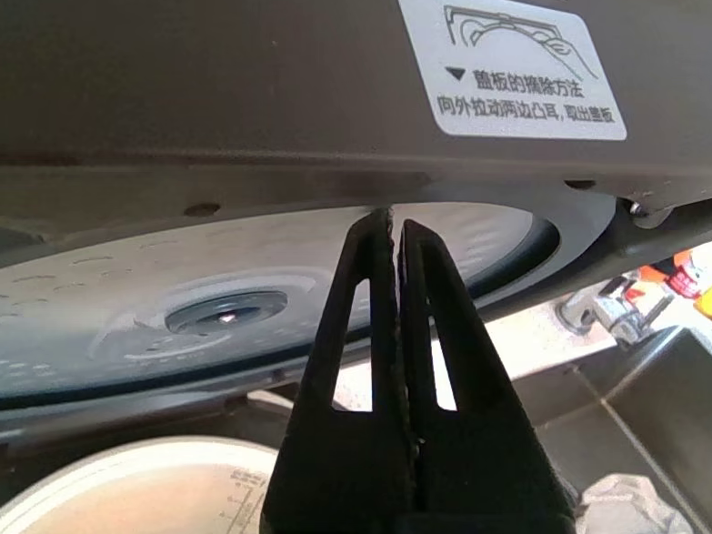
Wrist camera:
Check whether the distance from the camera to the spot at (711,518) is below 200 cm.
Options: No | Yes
Yes
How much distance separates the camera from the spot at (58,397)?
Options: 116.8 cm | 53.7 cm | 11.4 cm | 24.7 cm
24.7 cm
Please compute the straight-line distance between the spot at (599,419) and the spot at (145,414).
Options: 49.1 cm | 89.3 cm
89.3 cm
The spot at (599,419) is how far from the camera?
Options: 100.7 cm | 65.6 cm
100.7 cm
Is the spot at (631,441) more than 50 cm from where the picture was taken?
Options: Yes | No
Yes
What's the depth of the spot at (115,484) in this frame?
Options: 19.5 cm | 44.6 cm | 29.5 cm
29.5 cm
